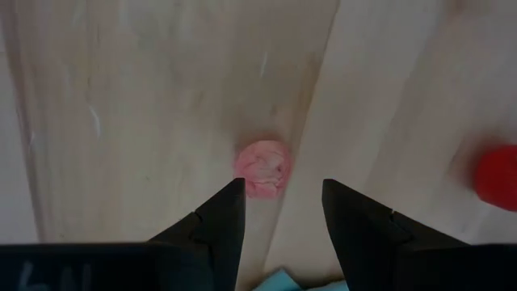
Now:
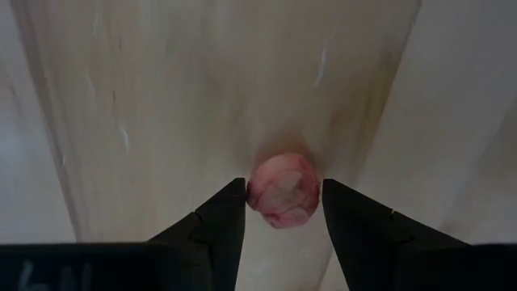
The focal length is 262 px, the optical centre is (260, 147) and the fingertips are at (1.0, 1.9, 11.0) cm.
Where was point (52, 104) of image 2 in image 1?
[27, 89]
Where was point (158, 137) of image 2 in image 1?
[127, 122]
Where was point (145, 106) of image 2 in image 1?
[117, 93]
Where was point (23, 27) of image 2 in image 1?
[7, 20]
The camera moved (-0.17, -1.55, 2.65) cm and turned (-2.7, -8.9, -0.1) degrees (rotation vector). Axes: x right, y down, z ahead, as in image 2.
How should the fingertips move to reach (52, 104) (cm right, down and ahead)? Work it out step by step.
In image 1: (27, 89)
Lens distortion: small
With the camera's turn undone = (27, 89) rotated by (2.7, 8.9, 0.1) degrees = (90, 83)
Shift in x = 90 - 52 = 38 px
Pixels from centre = 90 - 260 = -170 px
Depth = (focal length * move right - pixels from centre * move ahead) / shift = (262 * (-0.17) - (-170) * 2.65) / 38 = (-44.54 - (-450.5)) / 38 = 405.96 / 38 = 10.7 cm
Right of the camera = (x - centre x) * depth / focal length = (52 - 260) * 10.7 / 262 = -8.5 cm
Down from the camera = (y - centre y) * depth / focal length = (104 - 147) * 10.7 / 262 = -1.8 cm
Offset = (right, down, depth) - fingertips = (-8.5, -1.8, 10.7) - (1.0, 1.9, 11.0) = (-9.5, -3.7, -0.3) cm
Between the fingers? no
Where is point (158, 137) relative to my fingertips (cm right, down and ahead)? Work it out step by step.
In image 1: (127, 122)
Lens distortion: small
With the camera's turn undone = (127, 122) rotated by (2.7, 8.9, 0.1) degrees = (174, 111)
Shift in y = 111 - 137 = -26 px
Pixels from centre = 111 - 147 = -36 px
Depth = (focal length * move down - pixels from centre * move ahead) / shift = (262 * (-1.55) - (-36) * 2.65) / (-26) = (-406.1 - (-95.4)) / (-26) = -310.7 / (-26) = 11.9 cm
Right of the camera = (x - centre x) * depth / focal length = (158 - 260) * 11.9 / 262 = -4.6 cm
Down from the camera = (y - centre y) * depth / focal length = (137 - 147) * 11.9 / 262 = -0.5 cm
Offset = (right, down, depth) - fingertips = (-4.6, -0.5, 11.9) - (1.0, 1.9, 11.0) = (-5.6, -2.4, 0.9) cm
Between the fingers? no
